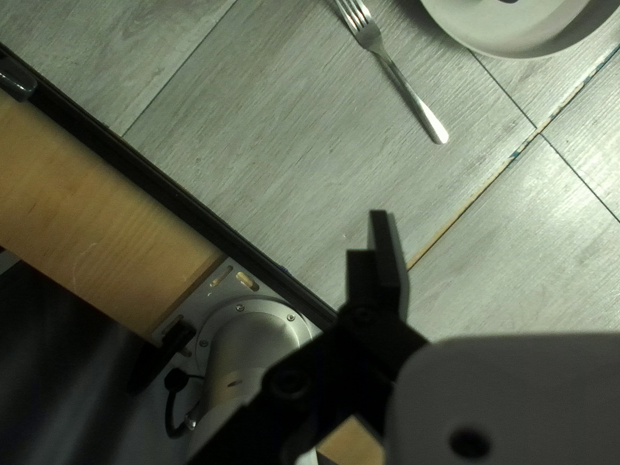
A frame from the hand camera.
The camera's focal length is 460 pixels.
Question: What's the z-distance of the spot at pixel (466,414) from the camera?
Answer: Roughly 6.8 centimetres

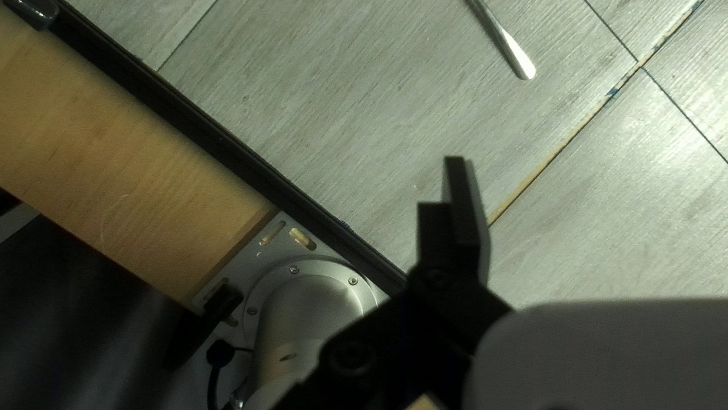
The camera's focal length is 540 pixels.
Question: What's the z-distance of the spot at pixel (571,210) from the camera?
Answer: Roughly 51.6 centimetres

